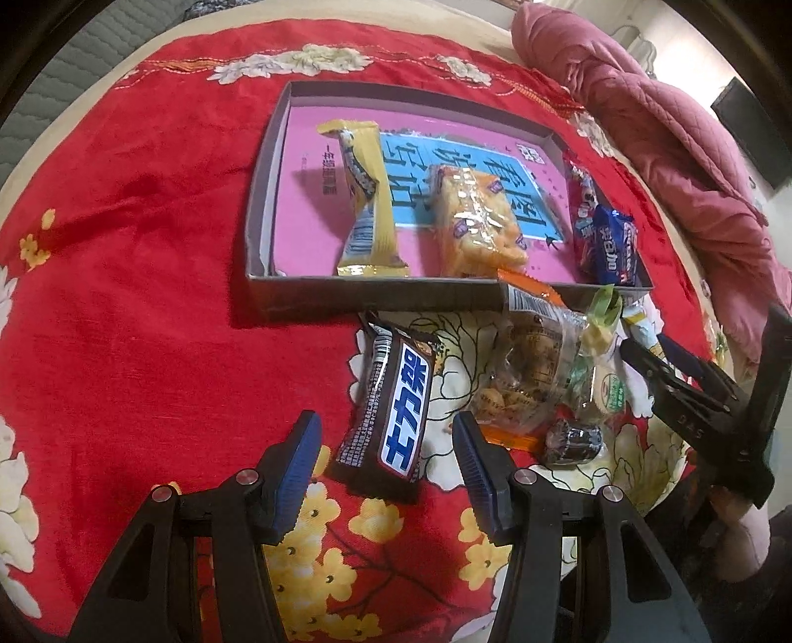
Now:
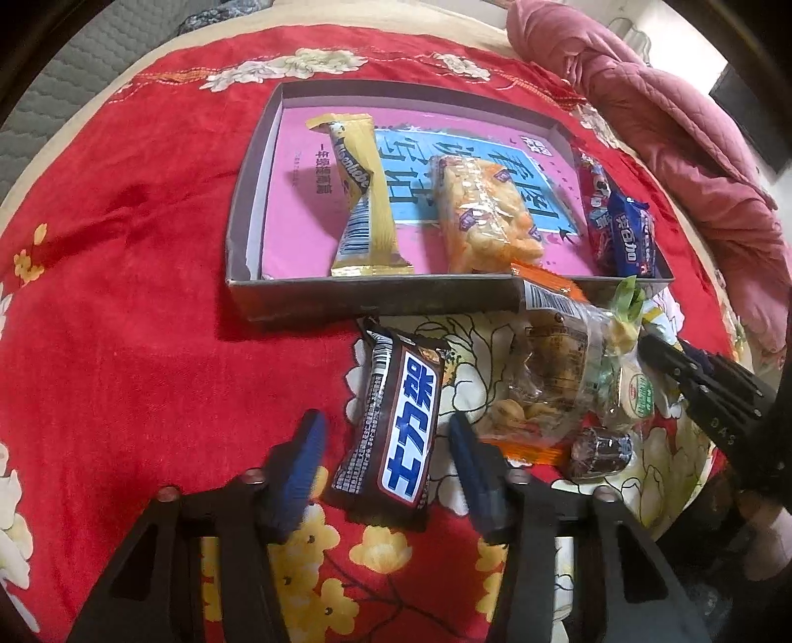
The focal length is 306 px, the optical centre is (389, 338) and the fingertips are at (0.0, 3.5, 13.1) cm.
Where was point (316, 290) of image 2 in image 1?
[325, 287]
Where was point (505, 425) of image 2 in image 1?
[486, 411]
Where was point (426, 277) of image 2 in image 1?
[422, 279]
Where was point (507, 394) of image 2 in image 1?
[489, 383]
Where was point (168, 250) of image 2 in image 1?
[181, 241]
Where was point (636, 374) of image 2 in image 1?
[609, 373]
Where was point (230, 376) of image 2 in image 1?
[244, 362]
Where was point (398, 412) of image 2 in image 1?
[396, 396]
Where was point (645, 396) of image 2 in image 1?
[617, 394]
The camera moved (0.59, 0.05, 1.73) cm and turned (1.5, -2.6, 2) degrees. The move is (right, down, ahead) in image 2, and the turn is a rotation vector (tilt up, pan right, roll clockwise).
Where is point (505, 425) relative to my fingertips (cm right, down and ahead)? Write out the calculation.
Match in image 1: (486, 411)
Lens distortion: small
Corrected for the turn = (486, 411) rotated by (-1.5, 2.6, -2) degrees = (505, 417)
Disparity in y = 417 - 425 = -8 px, too small to triangulate
Estimated depth ~ 11.9 cm
Right of the camera ~ 4.9 cm
Down from the camera ~ 3.7 cm
Offset = (right, down, depth) - fingertips = (4.9, 3.7, 11.9) - (0.0, 3.5, 13.1) = (4.9, 0.2, -1.2) cm
Between the fingers? maybe
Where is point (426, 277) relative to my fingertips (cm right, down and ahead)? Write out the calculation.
Match in image 1: (422, 279)
Lens distortion: small
Corrected for the turn = (422, 279) rotated by (-1.5, 2.6, -2) degrees = (434, 286)
Disparity in y = 286 - 277 = 9 px, too small to triangulate
Estimated depth ~ 11.5 cm
Right of the camera = (x - centre x) * depth / focal length = (426 - 389) * 11.5 / 306 = 1.4 cm
Down from the camera = (y - centre y) * depth / focal length = (277 - 338) * 11.5 / 306 = -2.3 cm
Offset = (right, down, depth) - fingertips = (1.4, -2.3, 11.5) - (0.0, 3.5, 13.1) = (1.4, -5.8, -1.6) cm
Between the fingers? no
